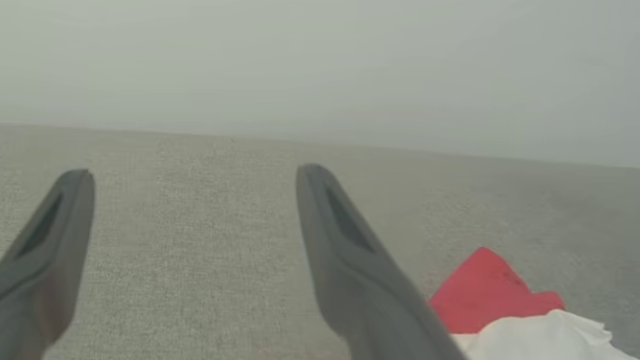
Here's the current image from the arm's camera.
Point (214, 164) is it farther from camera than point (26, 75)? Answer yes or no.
no

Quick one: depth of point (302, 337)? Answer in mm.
292

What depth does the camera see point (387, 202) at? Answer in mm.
429

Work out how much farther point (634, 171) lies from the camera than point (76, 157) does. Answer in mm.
208

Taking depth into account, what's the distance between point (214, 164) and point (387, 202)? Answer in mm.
145

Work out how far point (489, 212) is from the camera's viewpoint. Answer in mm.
448

